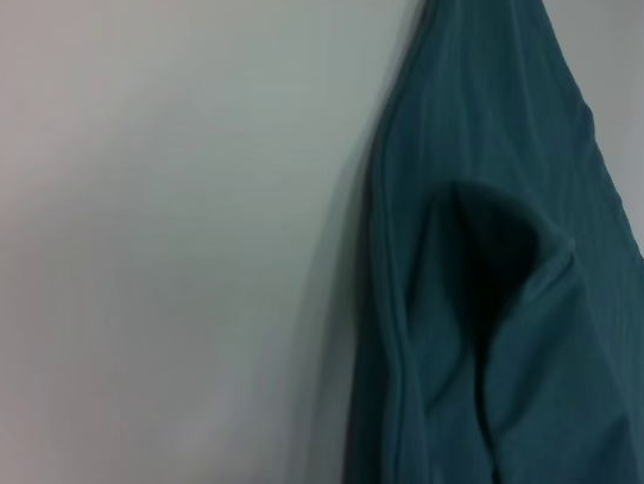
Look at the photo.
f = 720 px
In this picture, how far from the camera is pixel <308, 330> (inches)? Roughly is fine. 8 in
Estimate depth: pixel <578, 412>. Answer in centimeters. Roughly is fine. 28 cm
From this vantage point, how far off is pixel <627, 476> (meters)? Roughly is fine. 0.29 m
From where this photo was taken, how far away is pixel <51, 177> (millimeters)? 143 mm
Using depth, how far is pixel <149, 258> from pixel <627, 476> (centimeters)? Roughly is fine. 22 cm
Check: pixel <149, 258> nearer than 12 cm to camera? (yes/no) no
